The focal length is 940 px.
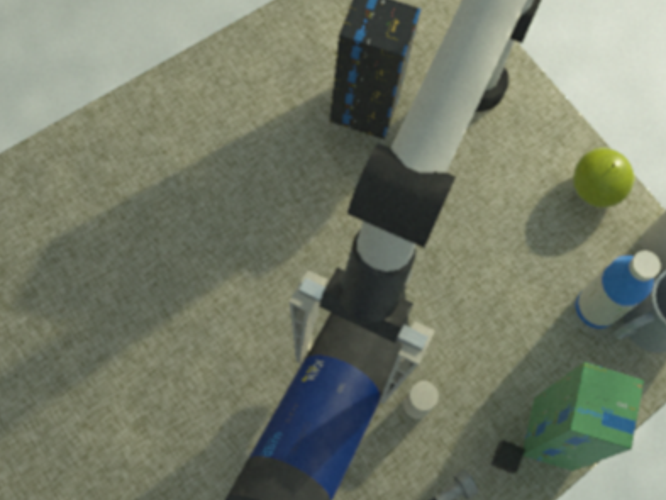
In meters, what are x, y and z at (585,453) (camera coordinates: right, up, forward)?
(0.266, -0.214, 0.985)

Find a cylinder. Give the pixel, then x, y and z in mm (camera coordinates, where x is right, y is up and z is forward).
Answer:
[421,399], at (99, -166, 1056)

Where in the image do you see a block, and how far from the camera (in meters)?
(507,456), 1.071 meters

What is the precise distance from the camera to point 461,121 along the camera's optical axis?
685 mm

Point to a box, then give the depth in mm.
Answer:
(583, 417), 913 mm

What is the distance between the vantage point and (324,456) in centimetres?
87.5

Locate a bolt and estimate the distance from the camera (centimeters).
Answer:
(443, 499), 105.8 centimeters

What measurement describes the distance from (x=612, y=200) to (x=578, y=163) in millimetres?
64

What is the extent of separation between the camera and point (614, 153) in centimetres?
115.9

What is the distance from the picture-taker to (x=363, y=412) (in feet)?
3.007

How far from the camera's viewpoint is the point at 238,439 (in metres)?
1.092

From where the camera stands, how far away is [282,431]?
886mm

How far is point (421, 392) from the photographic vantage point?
1.058 metres

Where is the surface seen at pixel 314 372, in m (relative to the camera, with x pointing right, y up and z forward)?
(-0.017, -0.117, 0.923)

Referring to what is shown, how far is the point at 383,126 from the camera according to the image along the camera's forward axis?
3.889ft
